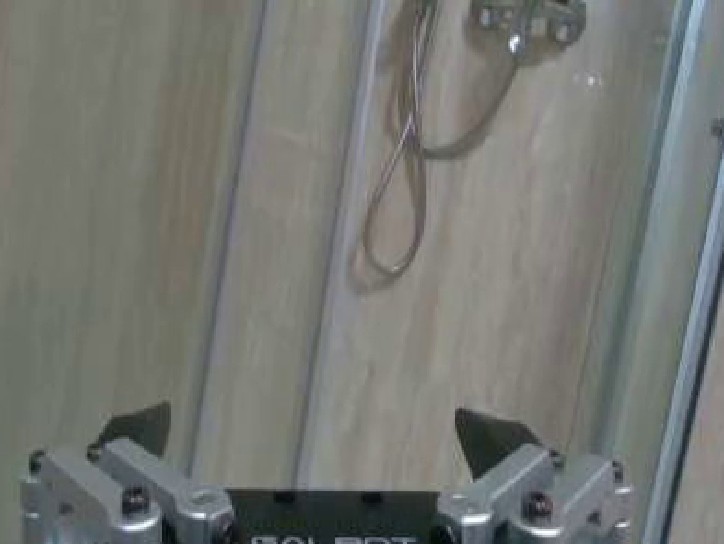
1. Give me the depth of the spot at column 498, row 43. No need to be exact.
117 cm
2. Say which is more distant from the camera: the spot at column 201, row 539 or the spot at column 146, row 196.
The spot at column 146, row 196
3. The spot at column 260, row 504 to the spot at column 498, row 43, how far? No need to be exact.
113 cm
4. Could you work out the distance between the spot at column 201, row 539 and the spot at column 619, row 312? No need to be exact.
107 cm
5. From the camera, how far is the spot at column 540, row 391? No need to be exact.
117 cm
